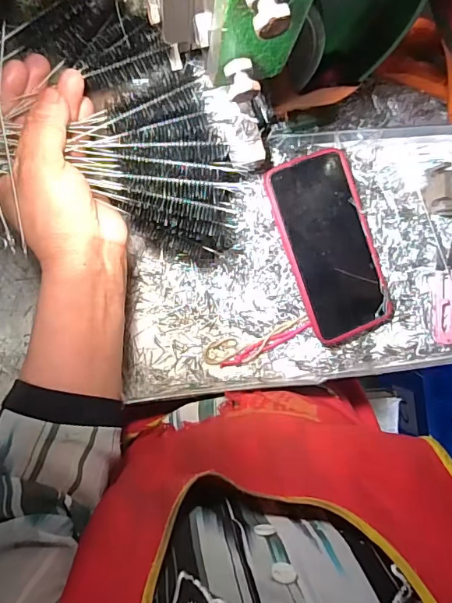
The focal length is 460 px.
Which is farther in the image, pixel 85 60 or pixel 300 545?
pixel 85 60

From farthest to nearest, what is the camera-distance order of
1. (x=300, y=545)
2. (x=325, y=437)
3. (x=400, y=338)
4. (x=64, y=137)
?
(x=400, y=338) → (x=325, y=437) → (x=64, y=137) → (x=300, y=545)

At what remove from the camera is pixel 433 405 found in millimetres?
881

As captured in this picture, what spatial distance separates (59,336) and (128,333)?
4.52 inches

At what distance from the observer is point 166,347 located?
0.404m

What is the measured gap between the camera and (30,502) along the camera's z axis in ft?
0.929

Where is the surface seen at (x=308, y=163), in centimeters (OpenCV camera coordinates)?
(7.0, -11.7, 38.6)

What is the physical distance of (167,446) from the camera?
0.360 meters

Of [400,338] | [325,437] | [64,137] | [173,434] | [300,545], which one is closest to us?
[300,545]

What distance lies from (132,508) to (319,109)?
35.9 centimetres

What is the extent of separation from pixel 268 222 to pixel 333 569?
0.264 meters

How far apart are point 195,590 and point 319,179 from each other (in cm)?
31.3

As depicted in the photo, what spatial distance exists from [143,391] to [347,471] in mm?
193

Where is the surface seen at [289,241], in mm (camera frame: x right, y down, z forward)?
(54, -52, 390)

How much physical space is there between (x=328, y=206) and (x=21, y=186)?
245mm

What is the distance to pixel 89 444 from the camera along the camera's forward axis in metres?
0.303

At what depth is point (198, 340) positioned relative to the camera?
0.406 meters

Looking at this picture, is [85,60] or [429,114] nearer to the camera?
[85,60]

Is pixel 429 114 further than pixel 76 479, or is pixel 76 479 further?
pixel 429 114

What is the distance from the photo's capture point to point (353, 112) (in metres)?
0.430

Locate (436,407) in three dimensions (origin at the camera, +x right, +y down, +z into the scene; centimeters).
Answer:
(40.5, 20.3, 87.7)

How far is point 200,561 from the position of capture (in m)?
0.246

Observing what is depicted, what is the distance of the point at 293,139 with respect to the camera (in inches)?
15.58
